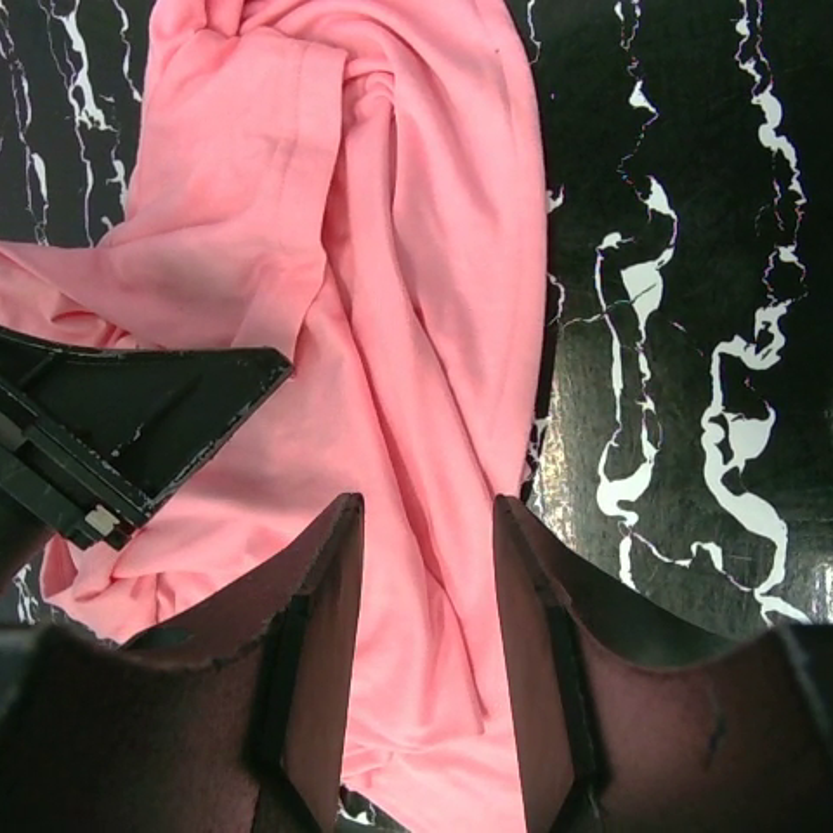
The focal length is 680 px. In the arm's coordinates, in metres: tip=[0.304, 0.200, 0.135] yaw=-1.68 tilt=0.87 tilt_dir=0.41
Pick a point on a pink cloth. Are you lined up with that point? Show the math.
Pink cloth: at (341, 198)
Where the gripper would land, going straight down: (597, 434)
Error right in the image ≈ -0.104 m
Error up in the image ≈ 0.092 m
Image right, in the arm's axes = (cos(yaw), sin(yaw)) = (cos(-1.68), sin(-1.68)) = (-0.109, -0.994)
Image up, in the arm's axes = (-sin(yaw), cos(yaw)) = (0.994, -0.109)
Move = error right × image right + error up × image up = -0.104 × (-0.109, -0.994) + 0.092 × (0.994, -0.109) = (0.103, 0.093) m
Goal = tip + move = (0.304, 0.200) + (0.103, 0.093) = (0.407, 0.293) m
Distance to move = √(0.103² + 0.093²) = 0.139 m
Lined up (within 0.02 m)? 0.139 ≥ 0.02, so no
